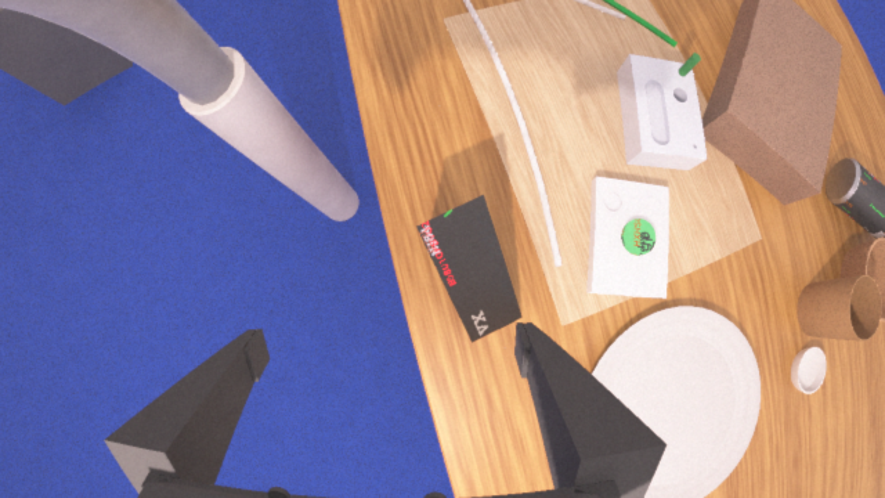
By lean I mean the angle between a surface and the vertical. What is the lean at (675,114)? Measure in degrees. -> 89
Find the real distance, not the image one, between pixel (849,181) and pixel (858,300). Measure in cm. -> 14.3
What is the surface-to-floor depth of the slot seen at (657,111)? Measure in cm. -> 0.8
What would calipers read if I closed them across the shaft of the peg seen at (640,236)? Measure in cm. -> 3.5
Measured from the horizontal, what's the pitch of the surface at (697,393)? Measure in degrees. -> 0
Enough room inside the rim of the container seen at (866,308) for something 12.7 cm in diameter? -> No
